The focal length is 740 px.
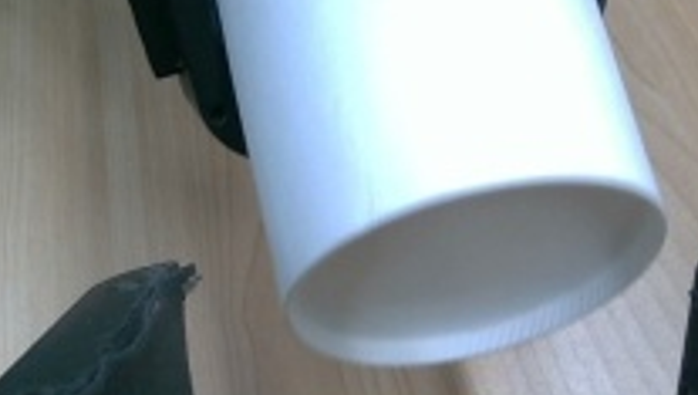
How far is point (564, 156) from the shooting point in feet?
0.293

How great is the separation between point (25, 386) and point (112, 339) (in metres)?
0.011

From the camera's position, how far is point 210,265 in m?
0.215

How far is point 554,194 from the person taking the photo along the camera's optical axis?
92 mm

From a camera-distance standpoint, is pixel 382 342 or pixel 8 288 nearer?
pixel 382 342

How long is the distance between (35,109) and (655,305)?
0.703 feet

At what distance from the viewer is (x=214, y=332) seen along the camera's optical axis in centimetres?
20.1

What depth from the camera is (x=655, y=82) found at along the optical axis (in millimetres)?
235

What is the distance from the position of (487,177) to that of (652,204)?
0.025 m

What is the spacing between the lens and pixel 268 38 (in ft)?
0.350

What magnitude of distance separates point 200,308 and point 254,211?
3.6cm

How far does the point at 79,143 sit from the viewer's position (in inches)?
9.95

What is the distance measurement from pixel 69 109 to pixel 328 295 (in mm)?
192

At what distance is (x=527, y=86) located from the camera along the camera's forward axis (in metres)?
0.093

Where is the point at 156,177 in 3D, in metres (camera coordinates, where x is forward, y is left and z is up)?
(0.238, 0.061, 0.006)

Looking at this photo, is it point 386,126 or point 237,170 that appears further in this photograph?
point 237,170

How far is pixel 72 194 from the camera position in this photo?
0.784 ft

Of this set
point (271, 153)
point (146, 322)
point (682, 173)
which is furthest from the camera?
point (682, 173)

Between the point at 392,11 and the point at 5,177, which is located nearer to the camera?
the point at 392,11

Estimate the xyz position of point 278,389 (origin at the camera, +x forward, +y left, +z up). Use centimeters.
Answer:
(18.8, 1.8, -5.0)

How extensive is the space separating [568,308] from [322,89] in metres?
0.052

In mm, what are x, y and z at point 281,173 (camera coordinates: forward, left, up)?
(101, 9, 3)

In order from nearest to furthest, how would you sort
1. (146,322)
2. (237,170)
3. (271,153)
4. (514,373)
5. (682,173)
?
(146,322) < (271,153) < (514,373) < (682,173) < (237,170)
